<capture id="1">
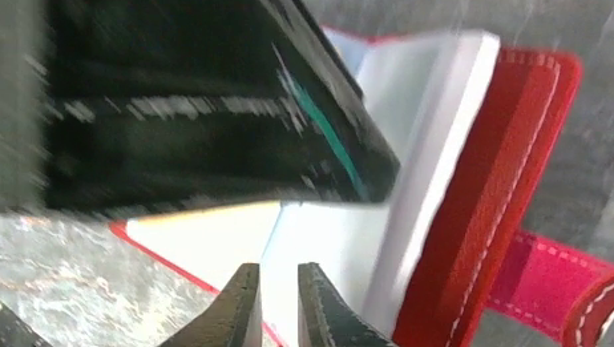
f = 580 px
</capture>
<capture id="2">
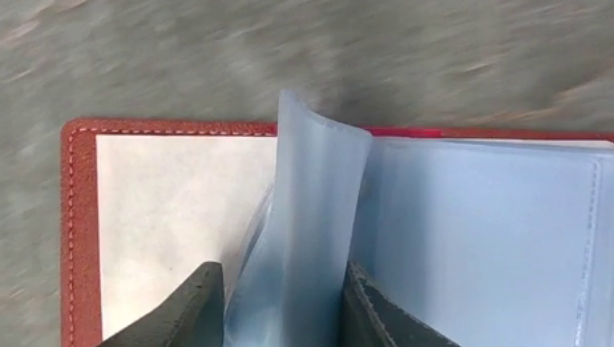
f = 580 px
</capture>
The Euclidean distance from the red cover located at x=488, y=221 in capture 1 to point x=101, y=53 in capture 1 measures three inches.
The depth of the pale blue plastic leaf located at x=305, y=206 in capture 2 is six inches.
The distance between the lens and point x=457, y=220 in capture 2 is six inches.
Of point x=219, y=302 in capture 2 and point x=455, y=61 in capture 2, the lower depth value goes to point x=219, y=302 in capture 2.
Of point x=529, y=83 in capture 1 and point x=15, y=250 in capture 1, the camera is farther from point x=15, y=250 in capture 1.
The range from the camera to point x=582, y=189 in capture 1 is six inches.
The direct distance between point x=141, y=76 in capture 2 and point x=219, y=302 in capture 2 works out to three inches.
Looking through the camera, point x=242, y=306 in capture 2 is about six inches away.
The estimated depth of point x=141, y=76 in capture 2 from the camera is six inches.
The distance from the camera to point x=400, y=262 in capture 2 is six inches.
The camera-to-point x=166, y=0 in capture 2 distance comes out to six inches.
